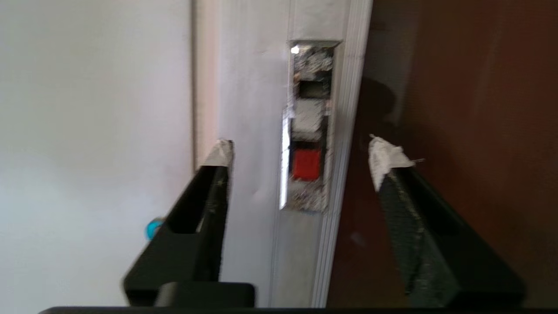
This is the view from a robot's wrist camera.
1. Is it pixel (134, 180) or pixel (275, 38) that's farther from the camera?
Probably pixel (134, 180).
2. Say how far pixel (275, 38) is from pixel (149, 86). Answer in millimetres.
Looks like 188 millimeters.
3. What's the camera's distance to pixel (191, 86) (millimetres)?
That's 363 millimeters.
4. Please estimate how far pixel (85, 76) lies from pixel (142, 112). Answer in millimetres.
That's roughly 92 millimeters.
5. depth of pixel (107, 148)
Answer in millimetres.
Maybe 410 millimeters.
